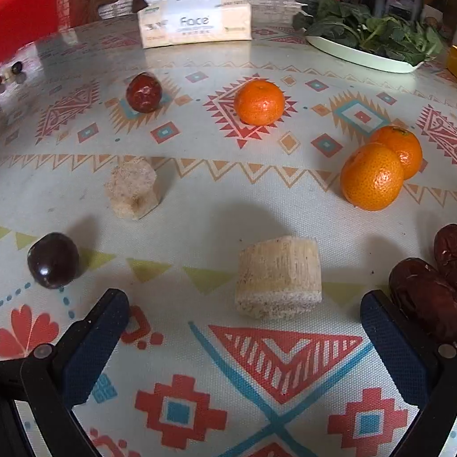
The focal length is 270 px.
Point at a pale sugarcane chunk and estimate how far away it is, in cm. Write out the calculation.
Pixel: (280, 272)
Endpoints: (237, 277), (321, 277)
Apparent size = 321 - 237 = 84 px
Physical size ≈ 3.0 cm
Depth = focal length · physical size / apparent size = 270 · 3.0 / 84 = 9.6 cm
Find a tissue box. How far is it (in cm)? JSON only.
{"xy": [198, 17], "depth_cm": 26.5}
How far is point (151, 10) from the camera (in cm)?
25.3
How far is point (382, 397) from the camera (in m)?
0.087
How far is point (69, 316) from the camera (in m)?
0.107
